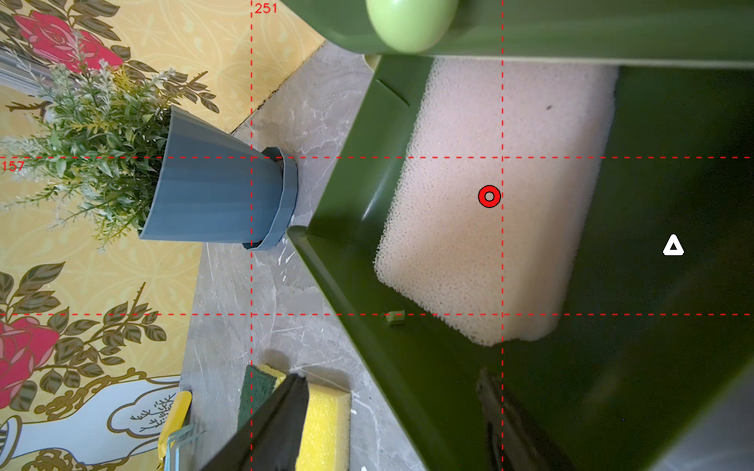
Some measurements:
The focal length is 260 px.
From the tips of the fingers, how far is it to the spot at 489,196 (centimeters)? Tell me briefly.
That's about 7.7 cm.
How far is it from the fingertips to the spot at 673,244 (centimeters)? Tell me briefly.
About 12.8 cm.
